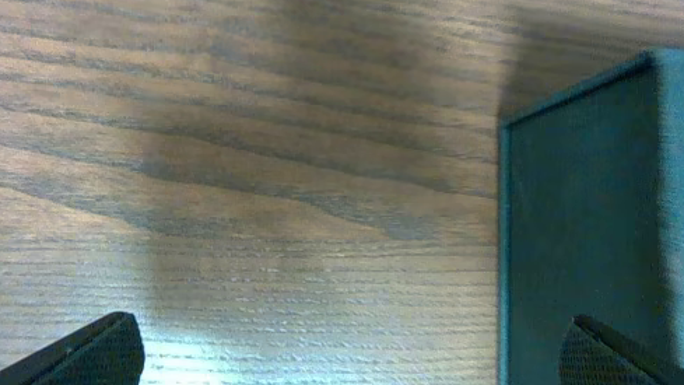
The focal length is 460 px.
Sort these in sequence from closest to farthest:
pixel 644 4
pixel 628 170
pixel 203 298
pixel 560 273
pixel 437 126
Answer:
pixel 628 170 < pixel 560 273 < pixel 203 298 < pixel 437 126 < pixel 644 4

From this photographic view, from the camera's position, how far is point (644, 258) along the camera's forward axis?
11.4cm

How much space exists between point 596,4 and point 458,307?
154 millimetres

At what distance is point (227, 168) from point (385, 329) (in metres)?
0.09

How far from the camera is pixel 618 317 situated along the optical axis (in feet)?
0.40

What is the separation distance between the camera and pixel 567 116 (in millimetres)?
148

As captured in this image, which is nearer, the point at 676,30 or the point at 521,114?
the point at 521,114

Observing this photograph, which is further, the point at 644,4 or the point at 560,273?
the point at 644,4

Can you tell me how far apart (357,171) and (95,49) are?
0.11 meters

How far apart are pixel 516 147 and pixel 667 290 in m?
0.08

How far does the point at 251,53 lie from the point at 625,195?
13.7 cm

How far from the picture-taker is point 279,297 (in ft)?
0.56

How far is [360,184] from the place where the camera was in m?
0.18

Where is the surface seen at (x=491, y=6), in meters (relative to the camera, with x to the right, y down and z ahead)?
(0.066, -0.082, 0.197)

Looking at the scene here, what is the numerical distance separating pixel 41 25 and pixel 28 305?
100 mm

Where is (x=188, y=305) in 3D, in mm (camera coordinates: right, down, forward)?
(-55, 41, 165)

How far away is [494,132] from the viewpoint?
192mm

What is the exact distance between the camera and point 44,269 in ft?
0.52

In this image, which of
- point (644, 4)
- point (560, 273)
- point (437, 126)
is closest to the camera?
point (560, 273)

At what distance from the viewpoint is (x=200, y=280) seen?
6.55 inches

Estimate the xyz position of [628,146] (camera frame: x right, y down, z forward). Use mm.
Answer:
(78, -13, 121)

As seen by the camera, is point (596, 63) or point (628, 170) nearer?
point (628, 170)

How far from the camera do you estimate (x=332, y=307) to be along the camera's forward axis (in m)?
0.17
